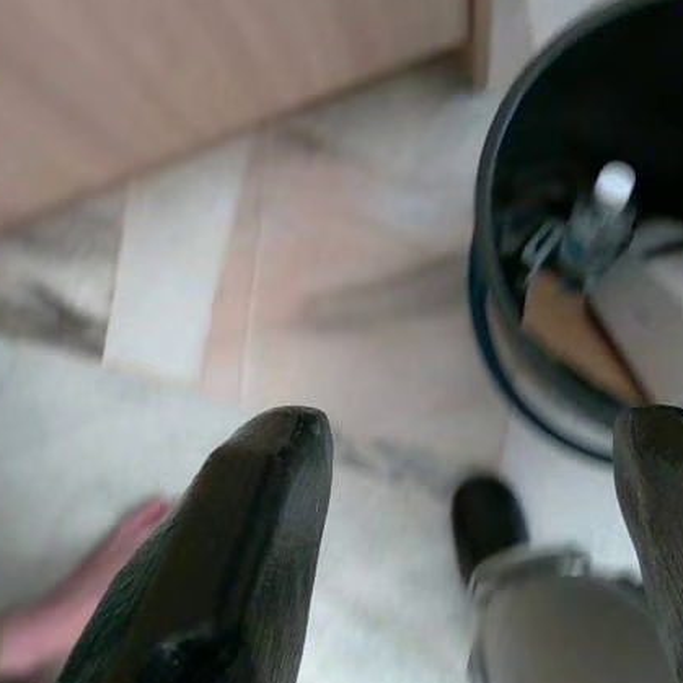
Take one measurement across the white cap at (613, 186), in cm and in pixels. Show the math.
True span ≈ 3.6 cm
Edge pixels: (607, 207), (622, 163)
Apparent span = √((622 − 607)² + (207 − 163)²) = 46 px
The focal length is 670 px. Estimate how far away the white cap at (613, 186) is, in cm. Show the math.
Distance = focal length × true span ÷ apparent span = 670 × 3.6 ÷ 46 = 52.4 cm
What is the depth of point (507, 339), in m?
0.401
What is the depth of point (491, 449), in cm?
62.1
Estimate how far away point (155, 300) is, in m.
0.669
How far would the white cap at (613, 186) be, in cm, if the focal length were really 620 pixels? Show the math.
Distance = focal length × true span ÷ apparent span = 620 × 3.6 ÷ 46 = 48.5 cm
